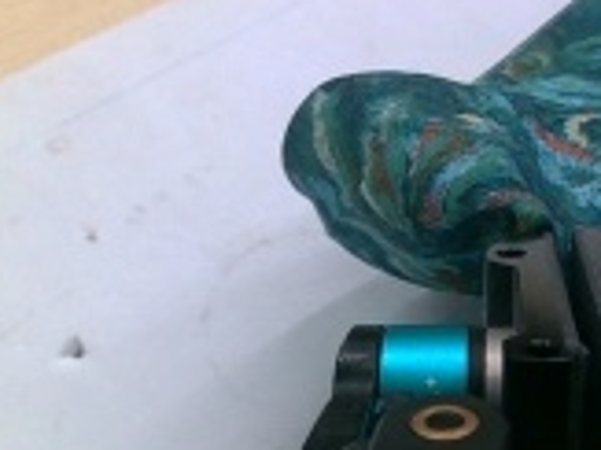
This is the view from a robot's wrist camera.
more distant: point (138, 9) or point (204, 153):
point (138, 9)
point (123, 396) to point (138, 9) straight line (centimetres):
13.3
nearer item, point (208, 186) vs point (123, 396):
point (123, 396)
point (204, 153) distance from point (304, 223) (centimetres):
3.8
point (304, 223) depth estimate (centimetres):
21.4
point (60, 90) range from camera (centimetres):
25.3
